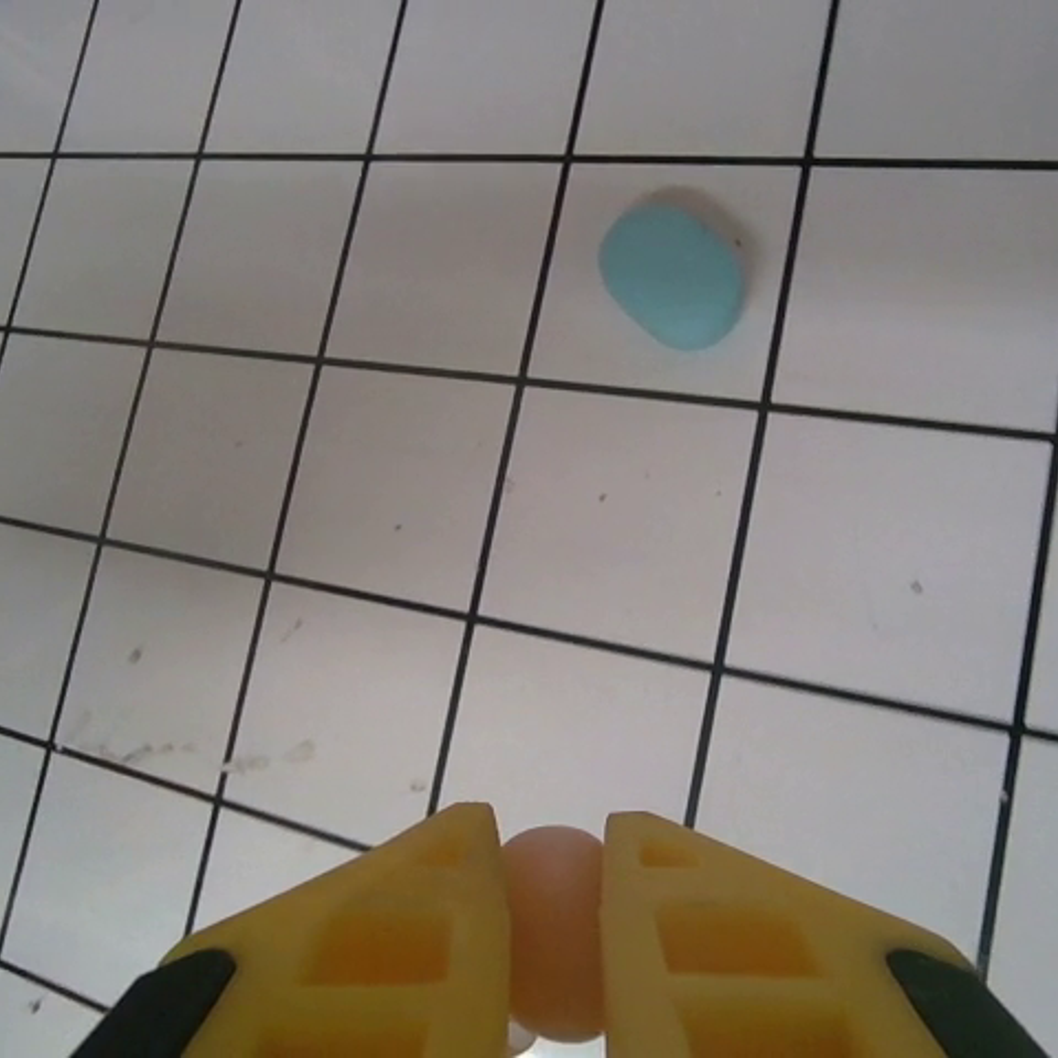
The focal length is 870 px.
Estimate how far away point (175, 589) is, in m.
0.401
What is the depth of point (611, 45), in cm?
37.4
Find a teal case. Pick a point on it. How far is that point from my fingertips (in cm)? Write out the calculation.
Where the fingertips would meet: at (556, 859), depth: about 9.3 cm
Teal case: at (673, 270), depth: about 32.5 cm
Forward = object depth - fingertip depth = 32.5 - 9.3 = 23.2 cm
Right of the fingertips: about 4.9 cm
Down from the fingertips: about -13.5 cm
Distance = sqrt(forward^2 + right^2 + down^2) = sqrt(23.2^2 + 4.9^2 + (-13.5)^2) = 27.3 cm
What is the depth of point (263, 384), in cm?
40.4
